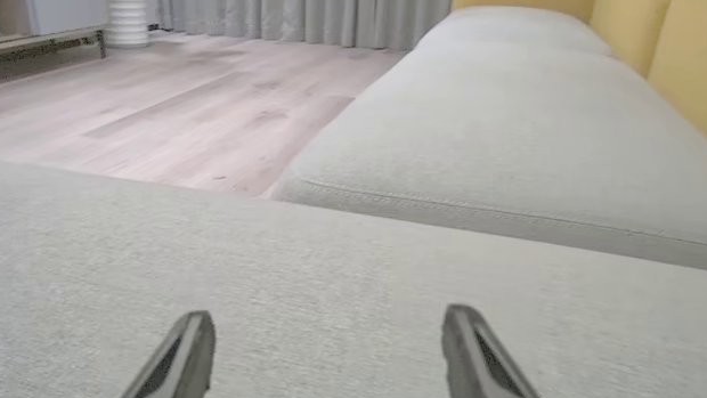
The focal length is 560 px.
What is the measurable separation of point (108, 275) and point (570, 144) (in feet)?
1.80

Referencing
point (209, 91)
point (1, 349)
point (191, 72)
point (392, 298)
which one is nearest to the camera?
point (1, 349)

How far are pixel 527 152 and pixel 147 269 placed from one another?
0.47 meters

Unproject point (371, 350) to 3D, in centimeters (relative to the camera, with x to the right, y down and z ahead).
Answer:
(0.8, 7.3, 26.5)

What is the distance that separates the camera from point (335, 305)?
0.987 ft

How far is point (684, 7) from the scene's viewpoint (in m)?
1.30

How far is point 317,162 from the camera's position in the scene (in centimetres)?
65.7

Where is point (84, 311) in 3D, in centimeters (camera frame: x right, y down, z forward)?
(-14.1, 5.9, 28.2)

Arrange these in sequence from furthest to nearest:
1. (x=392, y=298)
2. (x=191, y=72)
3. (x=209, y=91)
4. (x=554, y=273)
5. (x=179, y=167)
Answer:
1. (x=191, y=72)
2. (x=209, y=91)
3. (x=179, y=167)
4. (x=554, y=273)
5. (x=392, y=298)

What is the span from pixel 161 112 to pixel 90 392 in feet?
6.70

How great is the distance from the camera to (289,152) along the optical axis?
178.1 centimetres

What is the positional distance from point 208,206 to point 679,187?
19.04 inches

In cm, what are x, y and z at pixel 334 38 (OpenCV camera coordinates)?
(-13.0, -102.1, 381.3)

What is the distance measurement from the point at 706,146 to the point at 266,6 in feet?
11.26

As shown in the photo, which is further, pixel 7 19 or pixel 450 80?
pixel 7 19

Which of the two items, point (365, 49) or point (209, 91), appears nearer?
point (209, 91)

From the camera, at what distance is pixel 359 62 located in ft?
10.82

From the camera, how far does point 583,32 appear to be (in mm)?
1904

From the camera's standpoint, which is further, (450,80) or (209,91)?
(209,91)

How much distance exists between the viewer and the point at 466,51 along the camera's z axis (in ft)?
4.20

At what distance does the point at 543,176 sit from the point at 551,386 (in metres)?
0.40

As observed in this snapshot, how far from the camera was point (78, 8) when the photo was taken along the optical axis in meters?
2.77

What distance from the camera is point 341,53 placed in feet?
11.71
